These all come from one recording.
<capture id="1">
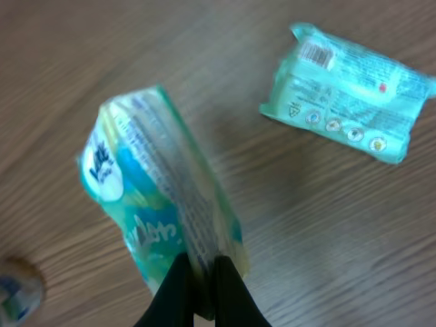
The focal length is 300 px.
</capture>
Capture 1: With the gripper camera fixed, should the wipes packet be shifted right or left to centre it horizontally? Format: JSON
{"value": "left"}
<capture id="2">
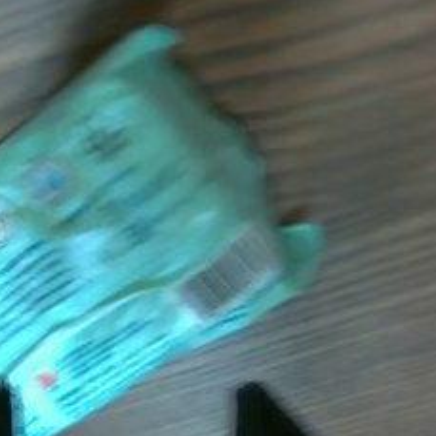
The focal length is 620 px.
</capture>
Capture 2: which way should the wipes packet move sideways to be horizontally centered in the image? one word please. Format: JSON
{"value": "right"}
